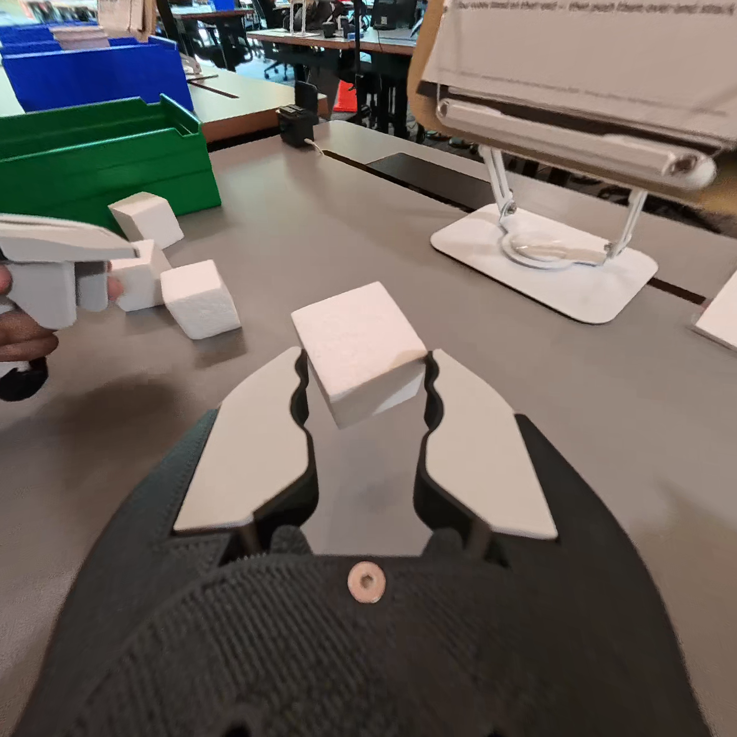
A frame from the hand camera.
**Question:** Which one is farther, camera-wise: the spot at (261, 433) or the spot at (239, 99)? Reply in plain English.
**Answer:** When the spot at (261, 433) and the spot at (239, 99) are compared by camera distance, the farther is the spot at (239, 99).

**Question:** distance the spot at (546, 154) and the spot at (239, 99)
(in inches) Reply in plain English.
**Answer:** distance from the spot at (546, 154) to the spot at (239, 99) is roughly 32.2 inches

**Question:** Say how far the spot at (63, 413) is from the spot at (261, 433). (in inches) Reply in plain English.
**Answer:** The spot at (63, 413) and the spot at (261, 433) sit about 10.8 inches from each other.

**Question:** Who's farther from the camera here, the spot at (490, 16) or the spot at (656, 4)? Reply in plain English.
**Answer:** Depth comparison of the spot at (490, 16) and the spot at (656, 4): the farther is the spot at (490, 16).

